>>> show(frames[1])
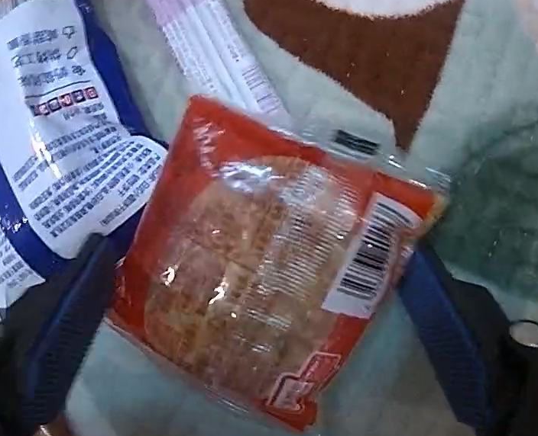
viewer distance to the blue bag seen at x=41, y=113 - 0.12 meters.
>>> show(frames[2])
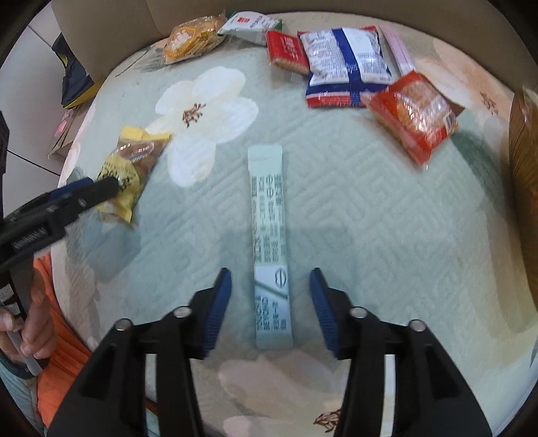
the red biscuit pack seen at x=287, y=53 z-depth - 0.14 meters.
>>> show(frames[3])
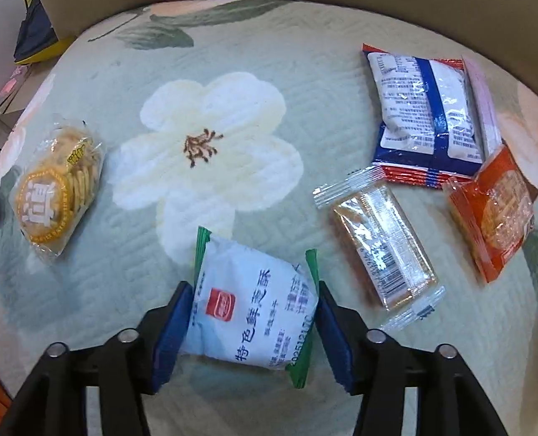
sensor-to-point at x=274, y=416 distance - 0.12 meters.
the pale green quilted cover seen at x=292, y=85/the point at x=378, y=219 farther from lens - The pale green quilted cover seen at x=292, y=85.
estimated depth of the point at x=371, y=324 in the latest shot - 0.13 meters.
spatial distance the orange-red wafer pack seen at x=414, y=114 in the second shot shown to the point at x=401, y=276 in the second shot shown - 0.12 meters.
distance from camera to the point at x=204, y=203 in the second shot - 0.16 meters.
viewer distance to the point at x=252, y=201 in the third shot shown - 0.16 meters.
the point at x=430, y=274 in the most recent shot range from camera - 0.13 meters.
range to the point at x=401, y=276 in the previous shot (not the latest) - 0.12 meters.
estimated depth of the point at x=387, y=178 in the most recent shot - 0.15 meters.
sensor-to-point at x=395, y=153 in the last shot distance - 0.15 meters.
